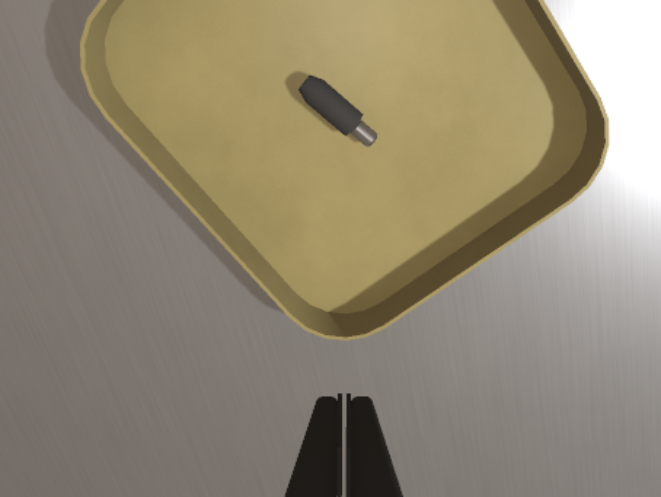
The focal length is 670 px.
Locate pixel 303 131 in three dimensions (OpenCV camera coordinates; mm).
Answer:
(-15, -65, 378)

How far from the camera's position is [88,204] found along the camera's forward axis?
0.40m

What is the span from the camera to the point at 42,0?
0.36 m

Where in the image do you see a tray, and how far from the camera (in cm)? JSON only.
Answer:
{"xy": [398, 54], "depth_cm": 36.1}

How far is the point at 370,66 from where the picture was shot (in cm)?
36.4

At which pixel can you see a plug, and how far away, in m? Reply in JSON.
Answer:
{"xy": [337, 110], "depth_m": 0.358}

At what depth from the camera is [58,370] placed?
0.44 metres

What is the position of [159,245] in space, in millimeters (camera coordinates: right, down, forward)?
(-102, -1, 409)

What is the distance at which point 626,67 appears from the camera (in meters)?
0.36

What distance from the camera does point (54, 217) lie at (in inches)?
15.90

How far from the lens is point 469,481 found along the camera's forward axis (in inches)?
18.63

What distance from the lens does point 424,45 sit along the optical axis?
359 millimetres
